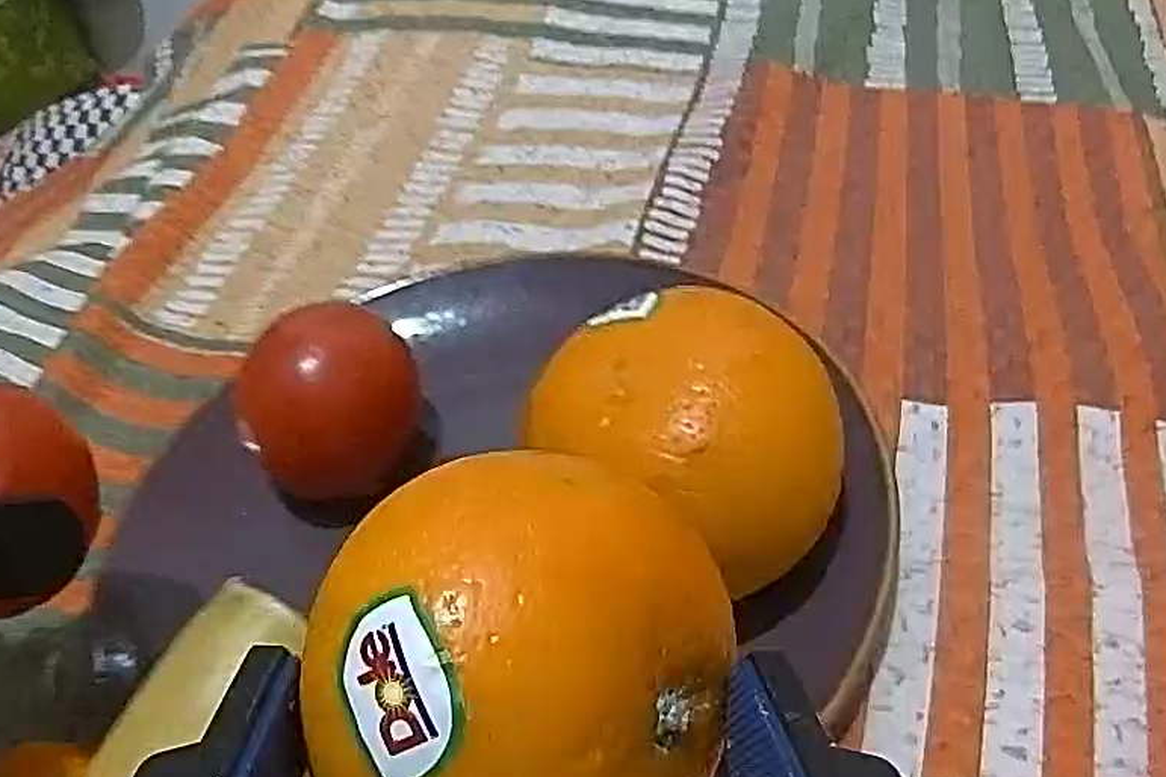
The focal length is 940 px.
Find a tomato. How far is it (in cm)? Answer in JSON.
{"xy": [330, 380], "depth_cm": 22.2}
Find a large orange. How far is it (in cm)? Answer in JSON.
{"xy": [516, 653], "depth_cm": 9.9}
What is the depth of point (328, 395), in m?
0.221
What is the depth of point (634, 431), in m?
0.171
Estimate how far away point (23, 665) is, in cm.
22.4
